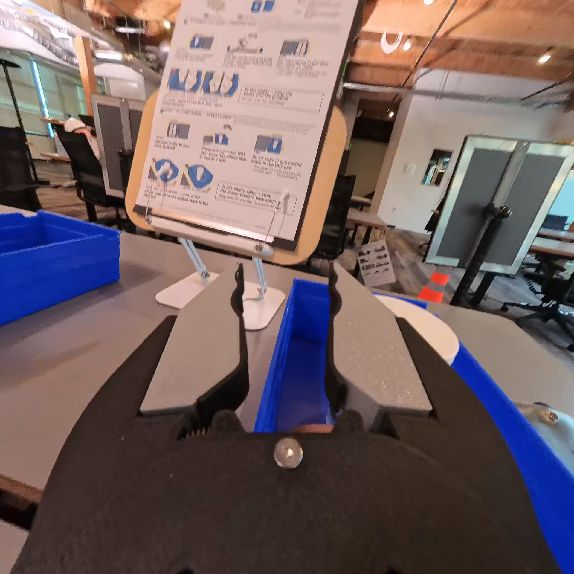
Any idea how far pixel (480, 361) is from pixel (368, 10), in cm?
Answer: 547.3 cm
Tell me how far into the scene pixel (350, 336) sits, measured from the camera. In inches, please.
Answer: Estimated at 3.3 in.
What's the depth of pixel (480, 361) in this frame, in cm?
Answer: Somewhere near 42.9 cm.
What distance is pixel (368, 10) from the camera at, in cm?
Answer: It's roughly 365.9 cm from the lens.
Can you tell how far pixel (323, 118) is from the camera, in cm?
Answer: I'd say 34.0 cm.
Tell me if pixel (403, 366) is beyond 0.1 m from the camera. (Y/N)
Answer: N.
